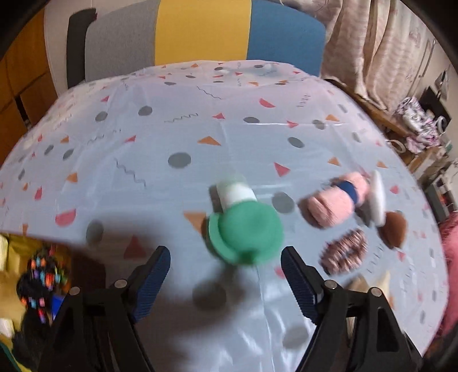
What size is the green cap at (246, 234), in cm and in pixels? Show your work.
Real size: about 5.8 cm
Endpoints: (234, 204), (258, 263)
Apparent size = sqrt((258 - 234)^2 + (263 - 204)^2) = 64 px
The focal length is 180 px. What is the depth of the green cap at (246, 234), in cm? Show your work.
Distance = focal length * real size / apparent size = 180 * 5.8 / 64 = 16.3 cm
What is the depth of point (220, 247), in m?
0.153
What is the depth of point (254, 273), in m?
0.158
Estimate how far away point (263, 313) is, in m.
0.137
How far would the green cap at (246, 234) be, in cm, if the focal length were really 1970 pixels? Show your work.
Distance = focal length * real size / apparent size = 1970 * 5.8 / 64 = 178.5 cm
